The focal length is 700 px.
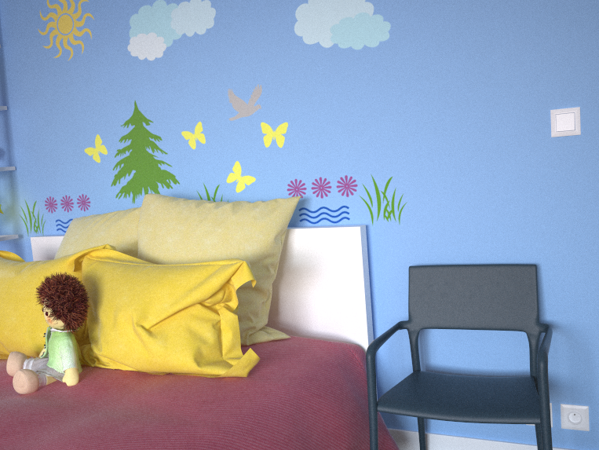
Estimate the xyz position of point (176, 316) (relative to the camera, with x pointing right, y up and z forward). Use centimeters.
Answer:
(-35, -26, 197)

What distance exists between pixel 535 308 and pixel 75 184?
6.30 feet

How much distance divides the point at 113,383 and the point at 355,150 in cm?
110

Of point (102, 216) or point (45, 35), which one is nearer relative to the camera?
point (102, 216)

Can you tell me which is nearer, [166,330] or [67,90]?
[166,330]

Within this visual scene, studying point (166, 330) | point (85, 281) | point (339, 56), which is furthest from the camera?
point (339, 56)

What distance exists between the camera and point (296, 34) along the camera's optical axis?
7.98 ft

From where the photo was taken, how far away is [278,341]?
2.26m

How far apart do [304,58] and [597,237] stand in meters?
1.11

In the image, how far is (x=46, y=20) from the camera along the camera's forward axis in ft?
9.58

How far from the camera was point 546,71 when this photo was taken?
2.10m

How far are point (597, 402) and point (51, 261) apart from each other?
1788mm

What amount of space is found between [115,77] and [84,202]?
0.55 meters

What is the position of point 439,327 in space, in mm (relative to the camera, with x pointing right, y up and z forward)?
(446, -329, 2233)

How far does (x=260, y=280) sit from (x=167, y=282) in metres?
0.37

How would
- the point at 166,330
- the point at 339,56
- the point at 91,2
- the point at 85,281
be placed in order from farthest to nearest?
the point at 91,2, the point at 339,56, the point at 85,281, the point at 166,330

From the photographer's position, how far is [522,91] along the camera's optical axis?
7.00 feet

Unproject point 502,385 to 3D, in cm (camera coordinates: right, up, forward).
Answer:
(60, -47, 207)

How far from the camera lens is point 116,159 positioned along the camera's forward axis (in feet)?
9.34

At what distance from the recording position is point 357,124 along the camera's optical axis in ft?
7.78

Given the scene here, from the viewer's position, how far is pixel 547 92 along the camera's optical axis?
6.90 ft

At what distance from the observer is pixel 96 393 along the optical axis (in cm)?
186

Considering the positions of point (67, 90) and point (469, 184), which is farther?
point (67, 90)
